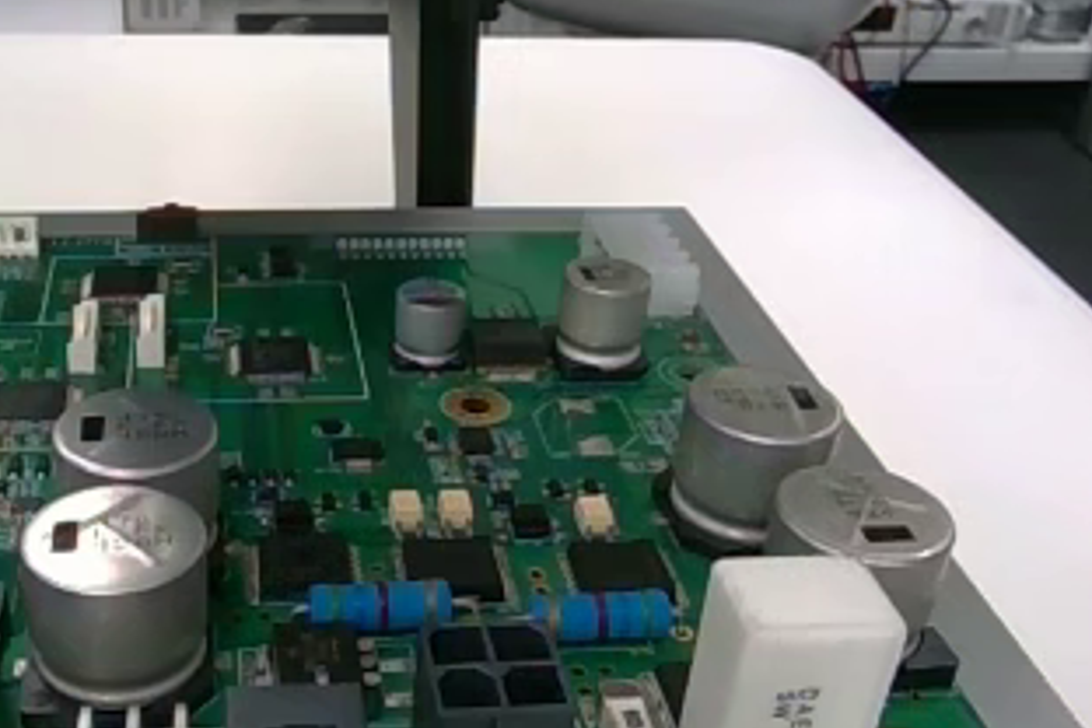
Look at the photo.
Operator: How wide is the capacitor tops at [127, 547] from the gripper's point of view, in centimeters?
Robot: 1.7 cm.
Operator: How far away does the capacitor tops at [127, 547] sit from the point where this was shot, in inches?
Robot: 5.2 in.
